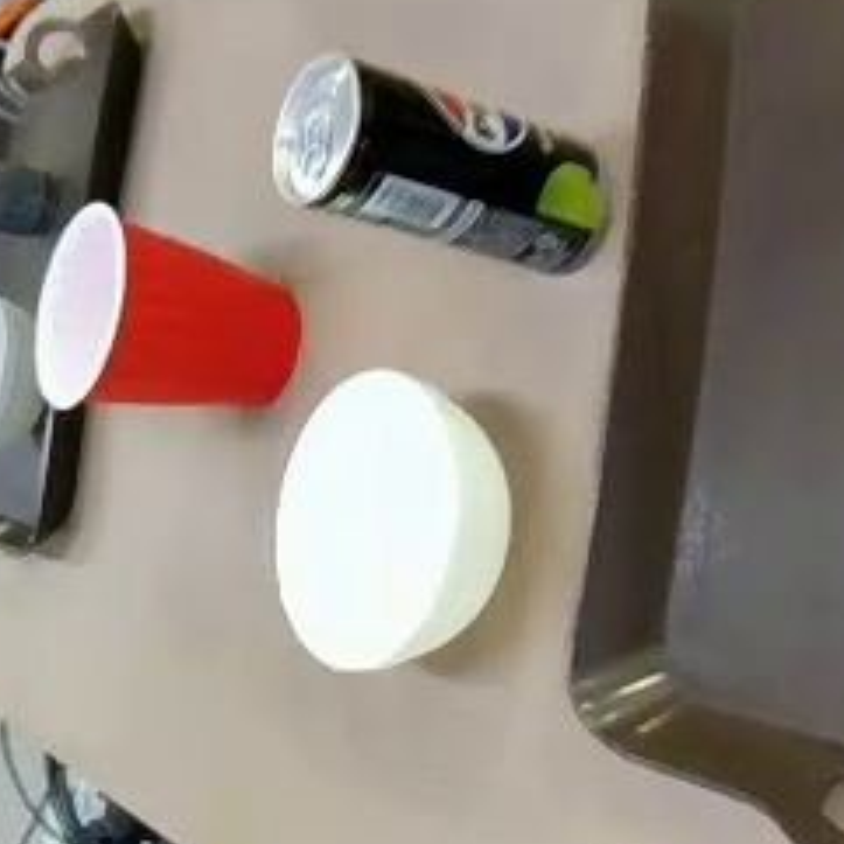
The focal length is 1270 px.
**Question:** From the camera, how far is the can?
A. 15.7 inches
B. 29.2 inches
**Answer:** A

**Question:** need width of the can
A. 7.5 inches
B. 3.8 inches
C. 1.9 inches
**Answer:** C

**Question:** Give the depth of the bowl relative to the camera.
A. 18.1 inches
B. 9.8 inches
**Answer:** A

